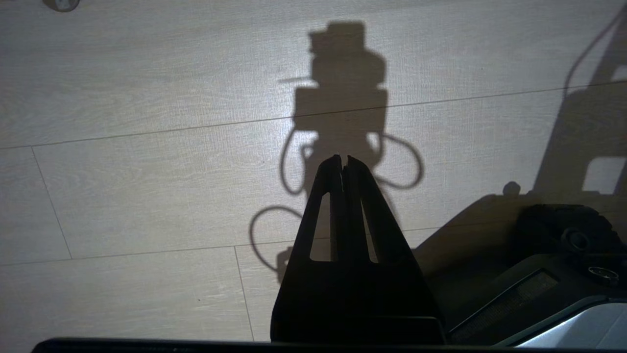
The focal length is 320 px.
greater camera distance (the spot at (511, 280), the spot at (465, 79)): The spot at (465, 79)
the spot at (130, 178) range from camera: 50.1 cm
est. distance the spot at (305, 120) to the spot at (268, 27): 13.5 cm
